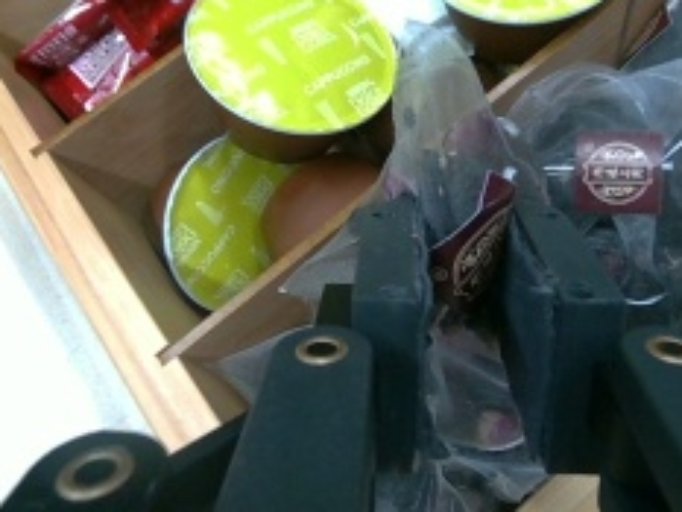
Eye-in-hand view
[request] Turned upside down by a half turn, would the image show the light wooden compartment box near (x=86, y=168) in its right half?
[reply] yes
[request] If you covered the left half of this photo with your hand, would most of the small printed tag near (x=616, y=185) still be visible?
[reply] yes
